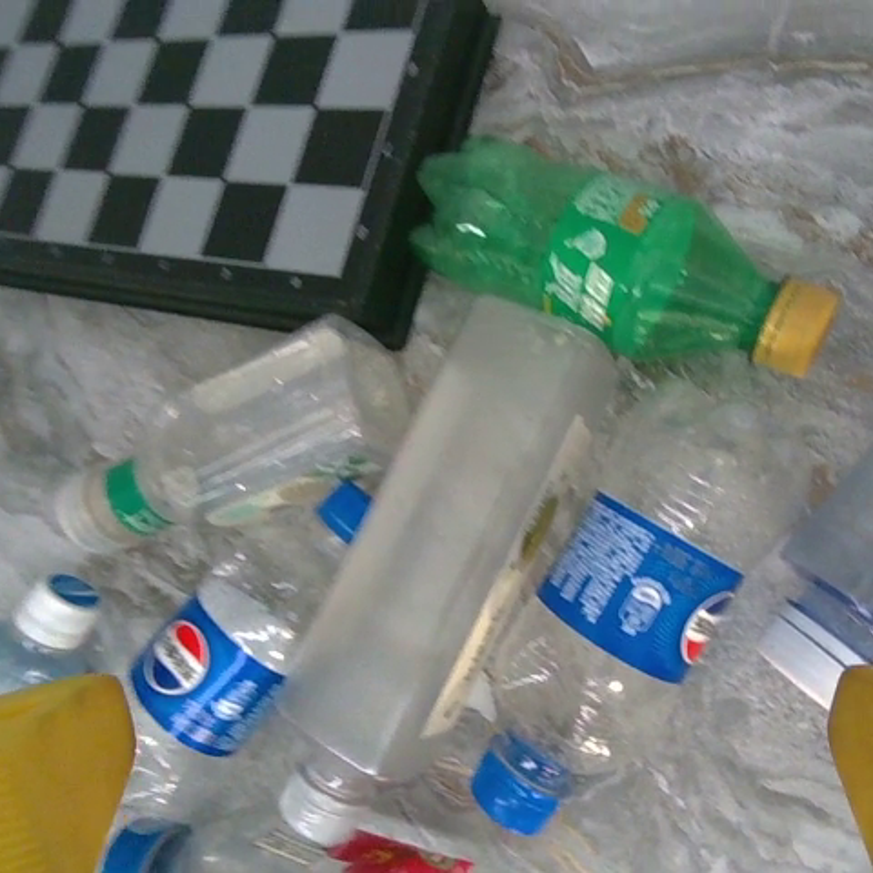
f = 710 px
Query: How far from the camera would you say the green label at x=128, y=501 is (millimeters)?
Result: approximately 307 mm
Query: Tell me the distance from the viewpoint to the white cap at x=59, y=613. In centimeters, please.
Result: approximately 31.2 cm
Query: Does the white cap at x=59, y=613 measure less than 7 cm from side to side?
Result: yes
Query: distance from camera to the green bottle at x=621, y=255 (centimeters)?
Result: approximately 23.7 cm
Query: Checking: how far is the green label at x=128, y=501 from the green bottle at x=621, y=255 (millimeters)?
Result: approximately 229 mm
